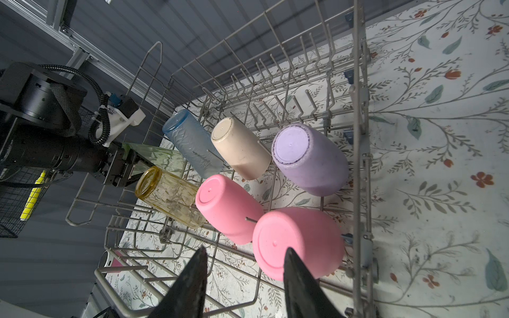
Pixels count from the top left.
left/right distance from the fingertips to the pink cup at [225, 203] -> 0.025 m to the left
What's the approach-axis offset to the pink cup at [225, 203] from the fingertips? -> 0.131 m
